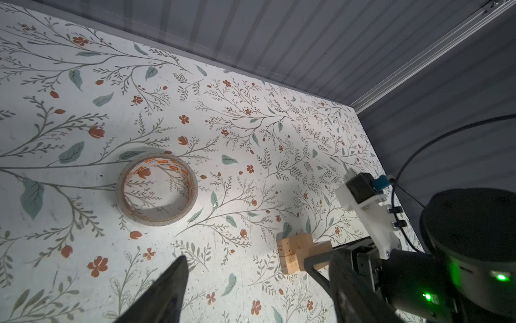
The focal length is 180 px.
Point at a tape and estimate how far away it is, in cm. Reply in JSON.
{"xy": [156, 190], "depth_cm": 24.6}
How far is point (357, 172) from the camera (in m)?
0.574
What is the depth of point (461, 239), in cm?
12.2
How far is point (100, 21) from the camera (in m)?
0.322
